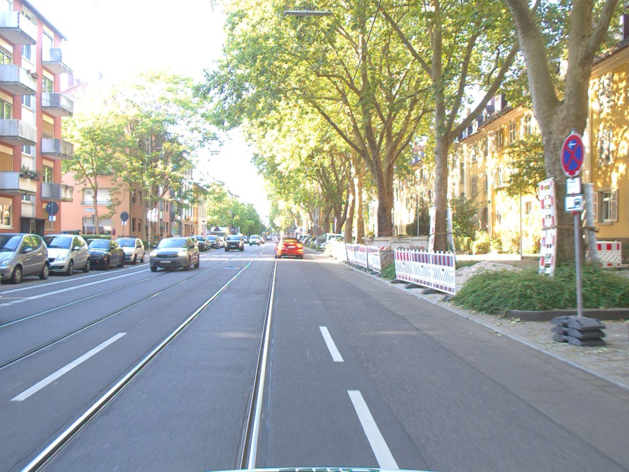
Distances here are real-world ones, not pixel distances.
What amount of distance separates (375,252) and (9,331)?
1816 centimetres

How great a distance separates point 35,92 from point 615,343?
1368 inches

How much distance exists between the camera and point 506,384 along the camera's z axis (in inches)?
273

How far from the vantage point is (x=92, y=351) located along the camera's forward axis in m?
8.38

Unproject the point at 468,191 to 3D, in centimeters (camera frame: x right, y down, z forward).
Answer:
(1461, -404, 6073)

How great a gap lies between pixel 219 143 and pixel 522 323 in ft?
187

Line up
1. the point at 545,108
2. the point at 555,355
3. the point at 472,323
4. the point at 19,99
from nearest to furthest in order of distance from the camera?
the point at 555,355 < the point at 472,323 < the point at 545,108 < the point at 19,99

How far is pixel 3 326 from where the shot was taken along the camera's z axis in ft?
35.3

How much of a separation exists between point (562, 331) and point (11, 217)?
33.6 m

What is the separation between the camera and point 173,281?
2111 cm

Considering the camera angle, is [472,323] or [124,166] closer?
[472,323]

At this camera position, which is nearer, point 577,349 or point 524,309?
point 577,349

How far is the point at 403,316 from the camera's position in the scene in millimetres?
12818

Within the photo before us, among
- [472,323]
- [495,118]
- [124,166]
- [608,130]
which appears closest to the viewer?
[472,323]

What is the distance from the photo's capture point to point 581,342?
9.16m

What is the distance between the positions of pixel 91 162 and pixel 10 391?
54.0 metres

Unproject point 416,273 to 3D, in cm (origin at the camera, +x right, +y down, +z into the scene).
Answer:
(312, 109, 1966)

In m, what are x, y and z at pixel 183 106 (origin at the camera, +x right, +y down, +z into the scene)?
(-12.08, -11.43, 58.16)

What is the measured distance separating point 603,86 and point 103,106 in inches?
1494

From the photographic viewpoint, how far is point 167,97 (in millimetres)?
60286

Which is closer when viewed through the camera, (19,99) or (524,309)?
(524,309)

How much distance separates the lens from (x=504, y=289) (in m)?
12.7

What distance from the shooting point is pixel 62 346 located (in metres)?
8.73
